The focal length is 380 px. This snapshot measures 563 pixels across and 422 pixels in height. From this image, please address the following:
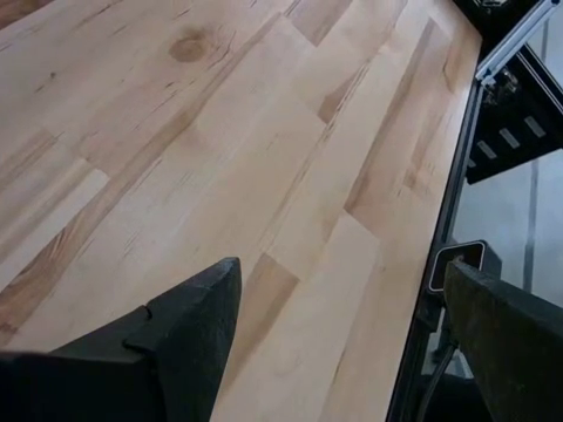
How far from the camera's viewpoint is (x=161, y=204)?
0.22m

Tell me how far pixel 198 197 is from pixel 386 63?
26.2cm

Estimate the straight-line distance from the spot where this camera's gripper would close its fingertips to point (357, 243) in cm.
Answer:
18.3

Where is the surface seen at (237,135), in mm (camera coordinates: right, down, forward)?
(-29, -51, 262)

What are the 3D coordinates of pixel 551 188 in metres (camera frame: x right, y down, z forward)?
(1.940, -0.165, 2.553)

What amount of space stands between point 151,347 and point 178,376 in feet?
0.04

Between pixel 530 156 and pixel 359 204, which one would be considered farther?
pixel 530 156

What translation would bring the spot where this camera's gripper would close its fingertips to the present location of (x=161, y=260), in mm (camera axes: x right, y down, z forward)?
(-84, 7, 103)

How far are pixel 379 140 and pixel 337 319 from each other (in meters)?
0.17

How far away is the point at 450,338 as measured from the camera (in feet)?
0.87

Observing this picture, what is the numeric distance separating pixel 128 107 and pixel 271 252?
0.399ft

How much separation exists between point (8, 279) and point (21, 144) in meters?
0.07

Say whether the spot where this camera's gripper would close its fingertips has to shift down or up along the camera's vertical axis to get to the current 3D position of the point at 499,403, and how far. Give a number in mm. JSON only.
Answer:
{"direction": "down", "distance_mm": 22}

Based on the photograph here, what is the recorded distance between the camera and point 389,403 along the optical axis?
255 mm

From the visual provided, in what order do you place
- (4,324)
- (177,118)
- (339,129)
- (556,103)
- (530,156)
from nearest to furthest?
(4,324) < (177,118) < (339,129) < (556,103) < (530,156)

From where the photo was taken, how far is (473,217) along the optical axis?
191.9cm

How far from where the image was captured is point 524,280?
2007mm

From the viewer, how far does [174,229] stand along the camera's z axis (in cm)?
22.0

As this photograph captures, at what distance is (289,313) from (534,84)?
22.15 inches

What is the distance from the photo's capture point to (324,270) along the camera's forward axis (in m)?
0.26

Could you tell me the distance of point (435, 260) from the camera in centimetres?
30.6

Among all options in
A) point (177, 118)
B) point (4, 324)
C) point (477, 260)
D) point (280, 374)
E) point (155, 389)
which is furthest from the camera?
point (477, 260)

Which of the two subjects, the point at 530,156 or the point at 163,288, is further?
the point at 530,156

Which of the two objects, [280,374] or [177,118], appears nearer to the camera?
[280,374]

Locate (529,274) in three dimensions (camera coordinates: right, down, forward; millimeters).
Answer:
(1421, 367, 2048)

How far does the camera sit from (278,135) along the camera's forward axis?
0.28 m

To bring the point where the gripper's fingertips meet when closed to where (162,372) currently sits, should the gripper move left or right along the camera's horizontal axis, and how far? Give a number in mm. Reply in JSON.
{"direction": "left", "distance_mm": 39}
